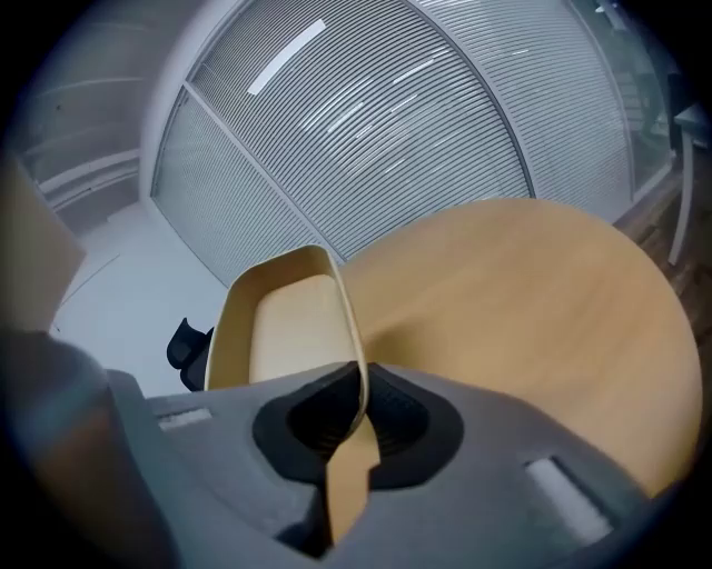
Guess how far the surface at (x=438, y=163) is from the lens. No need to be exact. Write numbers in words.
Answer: Twenty-five inches
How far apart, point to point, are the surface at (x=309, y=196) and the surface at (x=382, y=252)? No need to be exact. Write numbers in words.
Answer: Twenty-one inches
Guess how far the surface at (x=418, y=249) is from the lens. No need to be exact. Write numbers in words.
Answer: Nineteen inches
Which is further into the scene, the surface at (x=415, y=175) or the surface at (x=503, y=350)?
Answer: The surface at (x=415, y=175)
